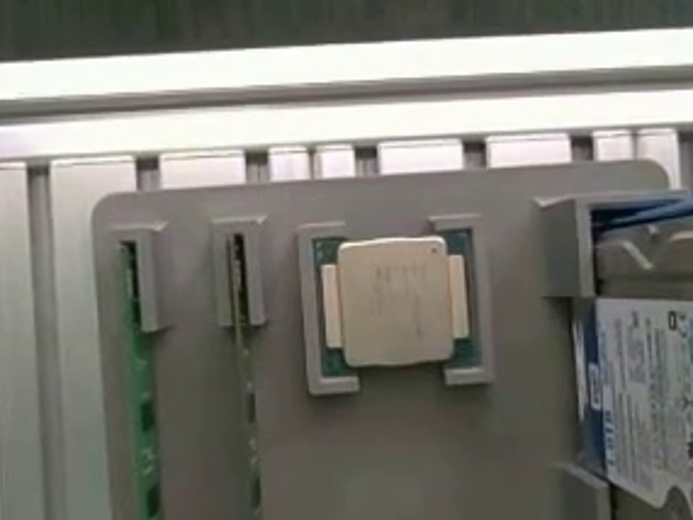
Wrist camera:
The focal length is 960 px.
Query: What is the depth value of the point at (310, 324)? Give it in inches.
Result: 13.0 inches
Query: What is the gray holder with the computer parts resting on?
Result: The gray holder is resting on a silver, grooved metal surface.
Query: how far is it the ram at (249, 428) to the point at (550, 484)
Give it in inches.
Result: 4.3 inches
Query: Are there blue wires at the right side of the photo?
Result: Yes, there are blue wires at the right side.
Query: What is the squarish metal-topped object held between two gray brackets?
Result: A computer processor (CPU)
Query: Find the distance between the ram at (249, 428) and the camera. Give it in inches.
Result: 13.2 inches
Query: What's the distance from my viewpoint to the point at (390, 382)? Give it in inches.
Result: 13.4 inches
